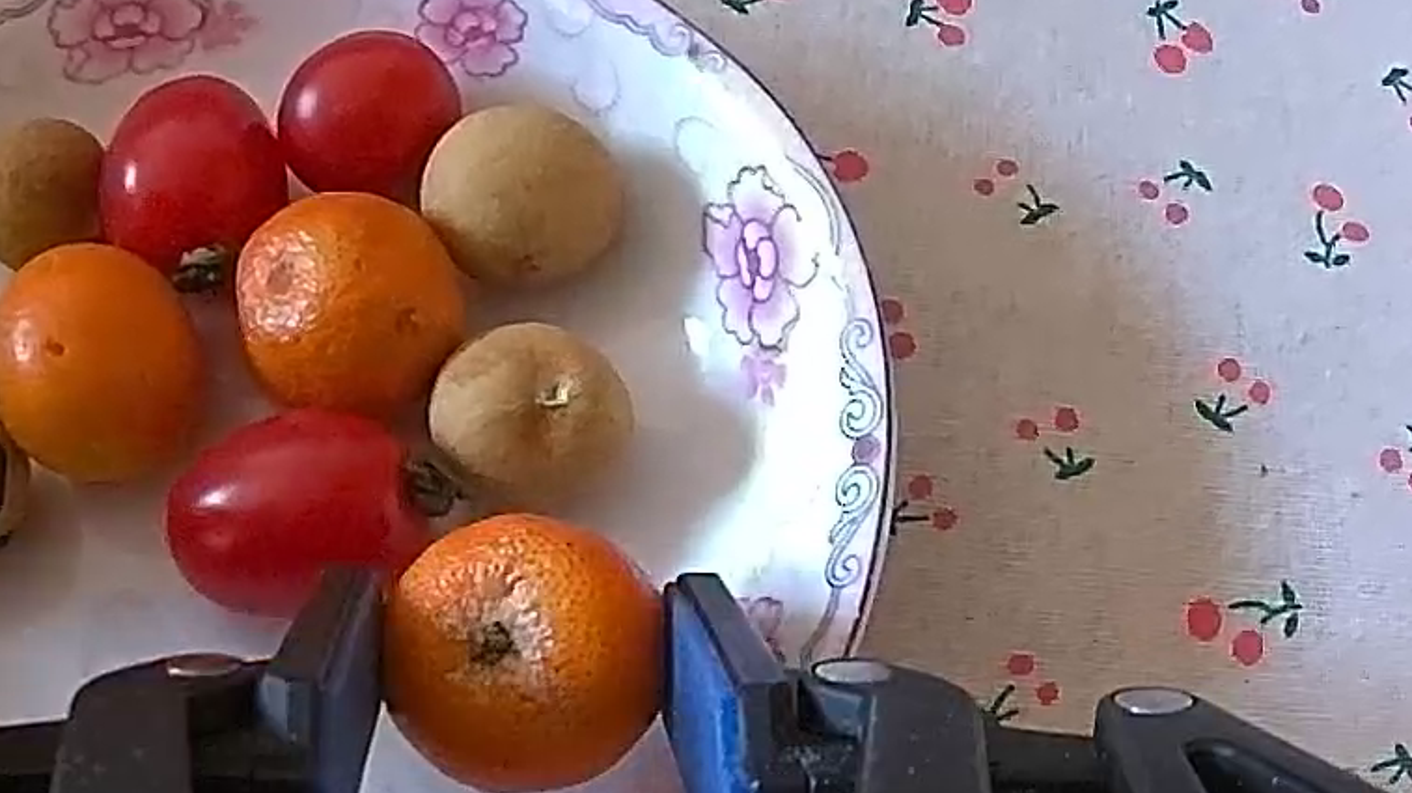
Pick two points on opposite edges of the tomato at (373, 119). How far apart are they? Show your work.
Actual span ≈ 2.5 cm
Opposite edges: (296, 69), (426, 154)
Span in the image = √((426 - 296)² + (154 - 69)²) = 155 px
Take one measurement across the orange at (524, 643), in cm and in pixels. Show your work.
Actual span ≈ 2.9 cm
Opposite edges: (524, 515), (524, 792)
Span in the image = 792 - 515 = 277 px
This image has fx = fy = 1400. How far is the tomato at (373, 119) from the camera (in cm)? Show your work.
Distance = focal length × actual span / span in the image = 1400 × 2.5 / 155 = 22.6 cm
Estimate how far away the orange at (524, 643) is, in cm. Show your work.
Distance = focal length × actual span / span in the image = 1400 × 2.9 / 277 = 14.7 cm
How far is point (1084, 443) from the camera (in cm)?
20.5
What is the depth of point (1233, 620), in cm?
18.7
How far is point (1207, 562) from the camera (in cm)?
19.2
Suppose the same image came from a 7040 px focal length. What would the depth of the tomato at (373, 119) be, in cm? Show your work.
Distance = focal length × actual span / span in the image = 7040 × 2.5 / 155 = 113.5 cm
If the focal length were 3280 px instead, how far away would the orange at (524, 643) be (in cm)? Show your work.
Distance = focal length × actual span / span in the image = 3280 × 2.9 / 277 = 34.3 cm
